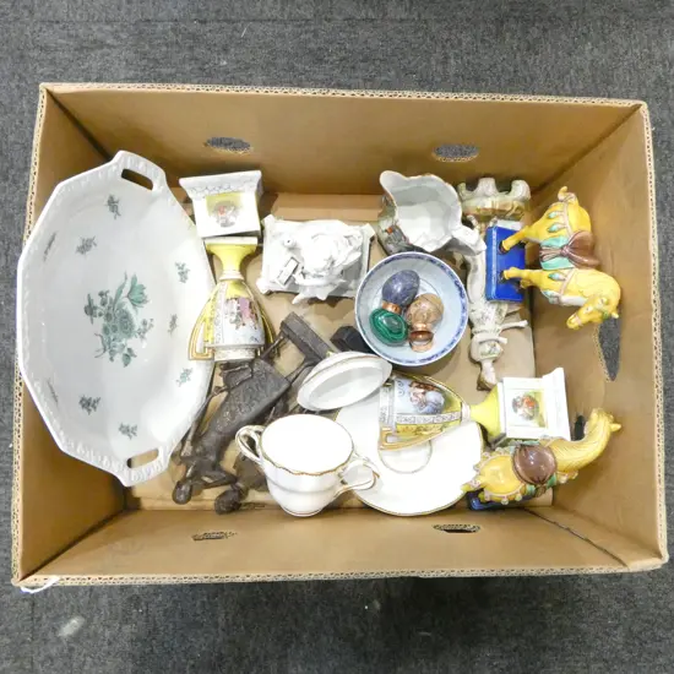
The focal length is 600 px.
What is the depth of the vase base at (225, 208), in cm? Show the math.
Edge pixels: (178, 183), (262, 183)
Actual span ≈ 9.2 cm
Span in pixels = 262 - 178 = 84 px
Depth = focal length · actual span / span in pixels = 600 · 9.2 / 84 = 65.7 cm
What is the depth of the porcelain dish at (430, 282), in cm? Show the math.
Edge pixels: (411, 251), (411, 367)
Actual span ≈ 13.1 cm
Span in pixels = 367 - 251 = 116 px
Depth = focal length · actual span / span in pixels = 600 · 13.1 / 116 = 67.8 cm
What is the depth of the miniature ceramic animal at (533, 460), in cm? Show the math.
Edge pixels: (463, 490), (621, 426)
Actual span ≈ 17.7 cm
Span in pixels = √((621 - 463)² + (490 - 426)²) = 170 px
Depth = focal length · actual span / span in pixels = 600 · 17.7 / 170 = 62.5 cm
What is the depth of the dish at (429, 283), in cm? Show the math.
Edge pixels: (411, 251), (411, 367)
Actual span ≈ 13.0 cm
Span in pixels = 367 - 251 = 116 px
Depth = focal length · actual span / span in pixels = 600 · 13.0 / 116 = 67.2 cm
